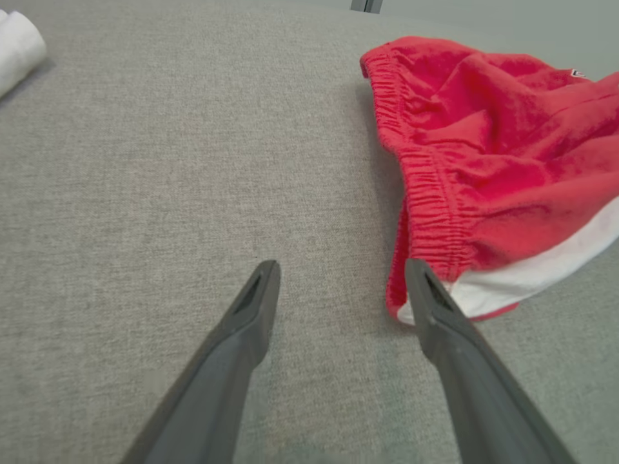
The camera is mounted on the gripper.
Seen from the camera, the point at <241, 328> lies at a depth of 77 mm.
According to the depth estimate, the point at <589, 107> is 148 mm from the camera.
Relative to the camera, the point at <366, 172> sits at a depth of 178 mm.
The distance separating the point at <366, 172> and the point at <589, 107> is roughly 122 mm.
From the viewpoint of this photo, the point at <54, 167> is 155 mm away.
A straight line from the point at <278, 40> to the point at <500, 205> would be 225 mm long.
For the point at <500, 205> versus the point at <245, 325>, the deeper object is the point at <500, 205>.
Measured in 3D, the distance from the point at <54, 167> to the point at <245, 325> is 136 mm.
